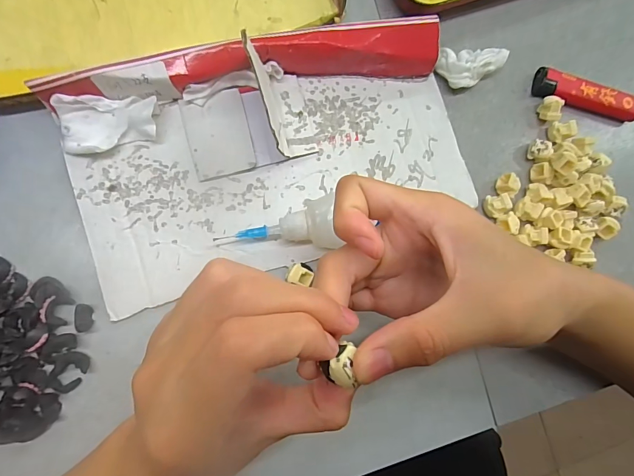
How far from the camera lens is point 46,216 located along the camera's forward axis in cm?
21.2

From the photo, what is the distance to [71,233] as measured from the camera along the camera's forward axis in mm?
211

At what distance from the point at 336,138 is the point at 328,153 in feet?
0.04

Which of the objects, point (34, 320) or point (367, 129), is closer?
point (34, 320)

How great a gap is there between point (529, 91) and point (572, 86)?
0.088 ft

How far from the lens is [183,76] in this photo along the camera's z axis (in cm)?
20.6

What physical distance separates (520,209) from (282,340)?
0.21 meters

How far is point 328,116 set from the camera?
0.24 metres

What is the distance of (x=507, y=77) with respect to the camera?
0.858 feet

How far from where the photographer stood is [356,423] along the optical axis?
0.22 metres

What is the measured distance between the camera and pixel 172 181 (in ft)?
0.73

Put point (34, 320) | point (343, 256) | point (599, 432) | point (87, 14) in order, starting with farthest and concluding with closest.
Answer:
point (599, 432) > point (87, 14) > point (34, 320) > point (343, 256)

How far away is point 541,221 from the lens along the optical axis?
24.4cm

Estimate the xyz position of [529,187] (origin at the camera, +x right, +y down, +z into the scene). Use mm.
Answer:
(145, -34, 248)

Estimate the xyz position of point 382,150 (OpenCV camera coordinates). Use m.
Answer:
(0.044, -0.058, 0.242)

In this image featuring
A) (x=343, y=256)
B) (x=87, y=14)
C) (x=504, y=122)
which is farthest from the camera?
(x=504, y=122)

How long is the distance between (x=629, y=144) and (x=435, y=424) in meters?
0.25

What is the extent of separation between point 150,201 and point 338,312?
0.482 feet

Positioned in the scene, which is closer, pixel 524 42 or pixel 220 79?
pixel 220 79

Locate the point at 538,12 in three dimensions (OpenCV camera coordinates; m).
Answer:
(0.164, -0.167, 0.270)

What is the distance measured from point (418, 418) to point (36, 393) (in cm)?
22.2

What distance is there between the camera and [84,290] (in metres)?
0.21

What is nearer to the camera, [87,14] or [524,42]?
[87,14]
